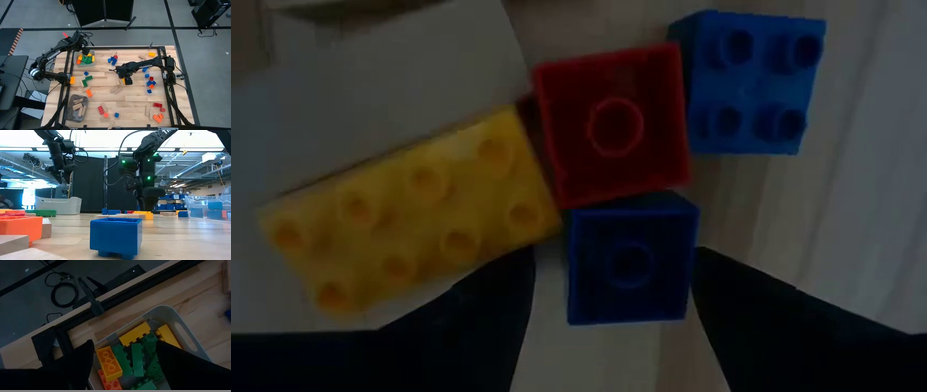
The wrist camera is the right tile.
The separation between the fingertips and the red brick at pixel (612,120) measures 1.8 inches.
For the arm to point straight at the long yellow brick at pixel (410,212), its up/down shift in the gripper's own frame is 1.0 inches up.
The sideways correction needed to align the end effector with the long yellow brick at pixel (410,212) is 2.0 inches left.
